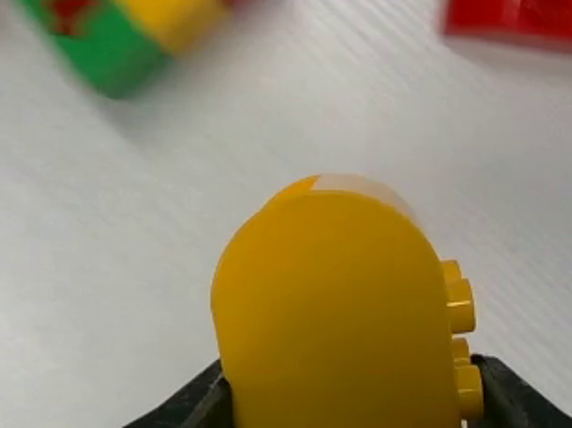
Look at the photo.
What's the distance from my viewpoint to the surface at (x=545, y=54)? Answer in centimeters.
~19.1 cm.
Find the depth of the surface at (x=183, y=369). Answer in centimeters.
~20.0 cm.
Next, the distance between the surface at (x=183, y=369) and the surface at (x=34, y=386). Answer in centimeters.
~4.1 cm.
Pick the nearer of the surface at (x=443, y=408) and the surface at (x=126, y=209).
The surface at (x=443, y=408).
How far away from the viewer does the surface at (x=98, y=266) sit? Answer in centimeters.
~20.0 cm.
